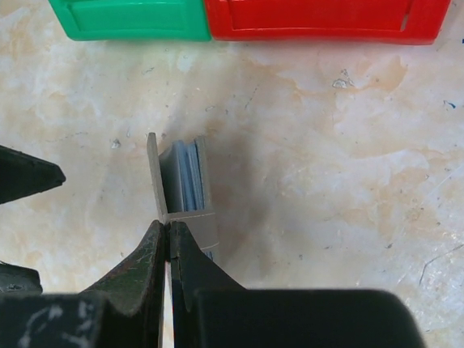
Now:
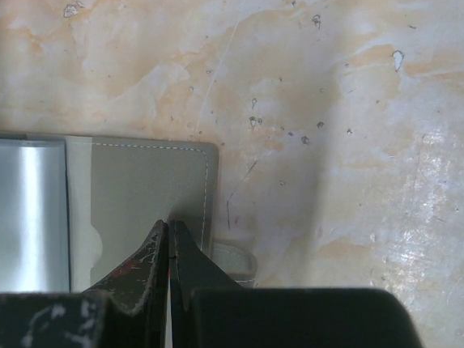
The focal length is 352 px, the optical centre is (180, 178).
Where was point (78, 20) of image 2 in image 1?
[345, 93]
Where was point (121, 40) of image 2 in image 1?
[378, 120]
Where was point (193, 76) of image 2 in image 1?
[432, 168]
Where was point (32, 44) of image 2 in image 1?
[293, 95]
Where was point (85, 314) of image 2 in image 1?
on the gripper
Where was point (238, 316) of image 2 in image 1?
on the gripper
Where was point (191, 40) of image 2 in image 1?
[440, 143]
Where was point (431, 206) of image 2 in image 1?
out of view
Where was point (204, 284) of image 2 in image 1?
on the gripper
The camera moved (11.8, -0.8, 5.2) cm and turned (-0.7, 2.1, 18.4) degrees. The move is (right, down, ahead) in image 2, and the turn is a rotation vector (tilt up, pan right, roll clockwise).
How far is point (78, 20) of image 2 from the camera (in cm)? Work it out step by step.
Match in image 1: (345, 93)
Lens distortion: small
With the camera's turn undone = (345, 93) rotated by (0.7, -2.1, -18.4) degrees = (295, 45)
Shift in x = 295 − 78 = 217 px
Pixels from centre = 295 − 180 = 115 px
Depth = (focal length × move right − pixels from centre × move ahead) ÷ shift = (352 × 11.8 − 115 × 5.2) ÷ 217 = (4153.6 − 598) ÷ 217 = 3555.6 ÷ 217 = 16.4 cm
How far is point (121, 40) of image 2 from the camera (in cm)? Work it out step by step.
Match in image 1: (378, 120)
Lens distortion: small
With the camera's turn undone = (378, 120) rotated by (0.7, -2.1, -18.4) degrees = (334, 60)
Shift in x = 334 − 121 = 213 px
Pixels from centre = 334 − 180 = 154 px
Depth = (focal length × move right − pixels from centre × move ahead) ÷ shift = (352 × 11.8 − 154 × 5.2) ÷ 213 = (4153.6 − 800.8) ÷ 213 = 3352.8 ÷ 213 = 15.7 cm
